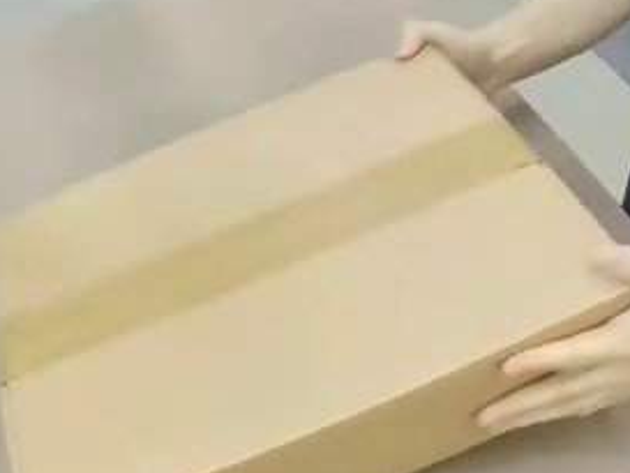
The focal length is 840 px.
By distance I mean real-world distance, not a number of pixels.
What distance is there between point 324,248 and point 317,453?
12.5cm

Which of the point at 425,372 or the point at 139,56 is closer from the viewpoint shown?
the point at 425,372

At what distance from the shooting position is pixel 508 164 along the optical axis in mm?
508

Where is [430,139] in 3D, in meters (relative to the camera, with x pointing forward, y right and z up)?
(0.534, 0.076, 0.064)

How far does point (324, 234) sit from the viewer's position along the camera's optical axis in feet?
1.61

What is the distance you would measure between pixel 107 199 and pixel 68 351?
12.7cm

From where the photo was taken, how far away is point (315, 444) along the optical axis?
1.362 ft

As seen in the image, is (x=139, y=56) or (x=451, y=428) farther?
(x=139, y=56)

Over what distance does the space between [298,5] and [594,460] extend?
0.60 metres

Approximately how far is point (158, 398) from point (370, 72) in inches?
11.38

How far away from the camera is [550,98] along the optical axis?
221.1cm

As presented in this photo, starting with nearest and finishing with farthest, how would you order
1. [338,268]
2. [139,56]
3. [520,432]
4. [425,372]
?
[425,372] → [338,268] → [520,432] → [139,56]

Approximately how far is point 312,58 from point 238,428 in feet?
1.66

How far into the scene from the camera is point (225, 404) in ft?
1.39

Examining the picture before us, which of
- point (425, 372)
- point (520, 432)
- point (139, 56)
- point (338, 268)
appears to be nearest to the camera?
point (425, 372)

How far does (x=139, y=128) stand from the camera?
770 millimetres

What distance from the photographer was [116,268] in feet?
1.64

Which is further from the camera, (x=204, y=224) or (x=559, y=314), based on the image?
(x=204, y=224)

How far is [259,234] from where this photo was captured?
1.643ft

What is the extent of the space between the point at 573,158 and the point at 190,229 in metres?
0.37

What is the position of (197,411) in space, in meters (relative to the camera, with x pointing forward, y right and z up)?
(0.422, -0.061, -0.092)

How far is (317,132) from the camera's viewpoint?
556mm

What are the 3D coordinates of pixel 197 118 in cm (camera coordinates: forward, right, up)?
(77.4, -10.9, 11.3)
